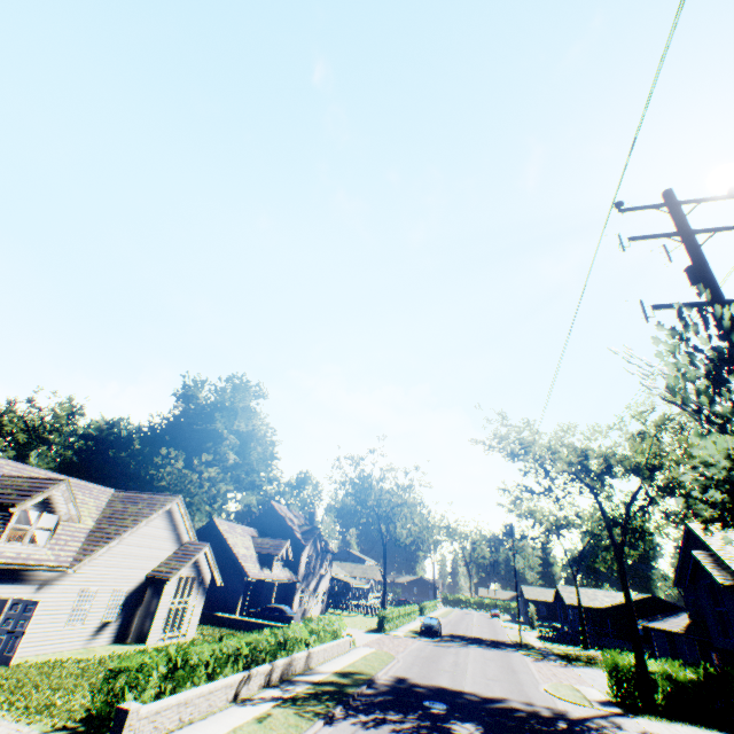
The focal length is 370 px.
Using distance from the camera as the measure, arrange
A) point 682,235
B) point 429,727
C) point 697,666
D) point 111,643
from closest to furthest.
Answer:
point 682,235
point 429,727
point 111,643
point 697,666

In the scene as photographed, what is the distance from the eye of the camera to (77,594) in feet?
58.7

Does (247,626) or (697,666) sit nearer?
(697,666)

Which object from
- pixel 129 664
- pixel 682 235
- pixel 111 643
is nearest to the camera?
pixel 682 235

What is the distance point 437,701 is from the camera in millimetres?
16766

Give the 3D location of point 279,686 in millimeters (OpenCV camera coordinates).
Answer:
(-3763, 13701, 15742)

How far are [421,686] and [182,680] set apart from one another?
12837 mm

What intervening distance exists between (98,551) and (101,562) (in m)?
1.17

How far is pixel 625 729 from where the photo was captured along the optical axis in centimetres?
1593

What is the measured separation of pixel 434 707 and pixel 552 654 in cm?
2762

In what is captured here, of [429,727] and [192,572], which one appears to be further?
[192,572]

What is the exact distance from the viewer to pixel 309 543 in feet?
137

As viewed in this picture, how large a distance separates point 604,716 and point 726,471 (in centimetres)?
1759

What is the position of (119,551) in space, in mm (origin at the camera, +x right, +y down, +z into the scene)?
(-13553, 10094, 20125)

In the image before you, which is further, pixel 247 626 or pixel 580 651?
pixel 580 651

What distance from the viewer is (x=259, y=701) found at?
541 inches

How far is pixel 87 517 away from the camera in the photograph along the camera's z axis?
2098cm

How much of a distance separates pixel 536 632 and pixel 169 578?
2349 inches

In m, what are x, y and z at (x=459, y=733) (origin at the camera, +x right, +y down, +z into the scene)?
(3.36, 13.32, 13.34)

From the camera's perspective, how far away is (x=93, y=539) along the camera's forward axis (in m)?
19.4

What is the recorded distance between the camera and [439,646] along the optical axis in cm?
3212

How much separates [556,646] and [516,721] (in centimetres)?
3661

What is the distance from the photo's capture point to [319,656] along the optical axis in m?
20.8
